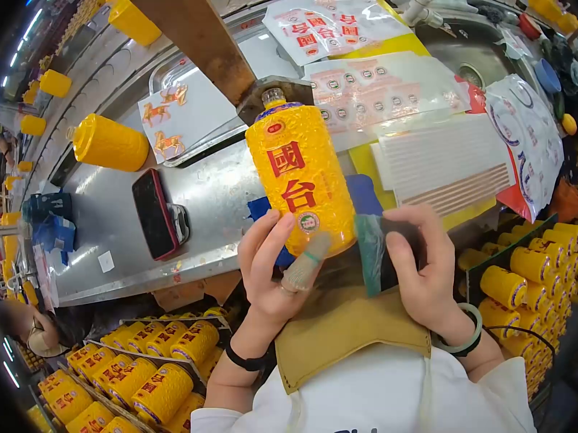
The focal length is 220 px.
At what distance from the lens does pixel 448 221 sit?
0.984ft

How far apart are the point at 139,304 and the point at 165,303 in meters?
0.452

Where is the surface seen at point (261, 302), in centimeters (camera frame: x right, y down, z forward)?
(-2.8, 8.6, 21.1)

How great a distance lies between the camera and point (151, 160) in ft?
1.263

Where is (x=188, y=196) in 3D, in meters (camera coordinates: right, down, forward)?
(-0.181, -0.036, 0.370)

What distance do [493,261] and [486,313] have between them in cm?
15.1

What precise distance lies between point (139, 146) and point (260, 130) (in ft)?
1.023

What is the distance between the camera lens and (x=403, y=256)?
18.5 centimetres

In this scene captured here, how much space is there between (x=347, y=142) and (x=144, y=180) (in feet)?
1.245

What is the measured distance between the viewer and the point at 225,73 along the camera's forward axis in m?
0.180

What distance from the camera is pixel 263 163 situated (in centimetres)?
21.3

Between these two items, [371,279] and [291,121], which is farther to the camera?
[371,279]

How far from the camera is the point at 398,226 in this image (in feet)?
0.644

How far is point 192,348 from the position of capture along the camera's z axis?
0.447 meters

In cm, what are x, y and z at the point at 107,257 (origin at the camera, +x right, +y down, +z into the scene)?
(-46.8, 11.0, 42.4)

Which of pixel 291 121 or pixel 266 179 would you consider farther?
pixel 266 179

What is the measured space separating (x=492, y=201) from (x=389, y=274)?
273 mm

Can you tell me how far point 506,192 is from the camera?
0.263m

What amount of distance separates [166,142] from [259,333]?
361mm

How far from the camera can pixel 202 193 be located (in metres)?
0.364
